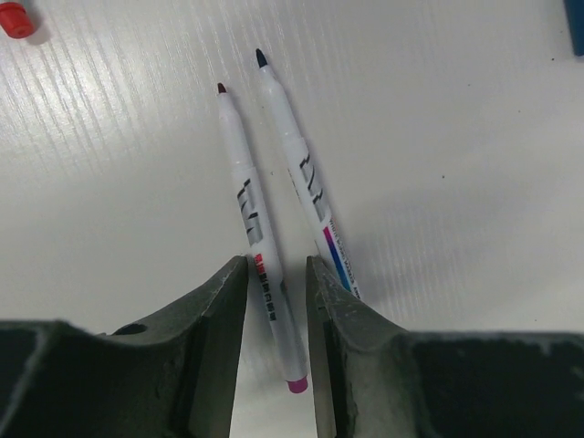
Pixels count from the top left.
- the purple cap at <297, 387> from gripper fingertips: 5.9 cm
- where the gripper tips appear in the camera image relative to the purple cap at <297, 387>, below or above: above
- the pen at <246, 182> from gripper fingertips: 4.0 cm
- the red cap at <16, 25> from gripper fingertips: 13.3 cm
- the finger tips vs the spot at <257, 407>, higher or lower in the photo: higher
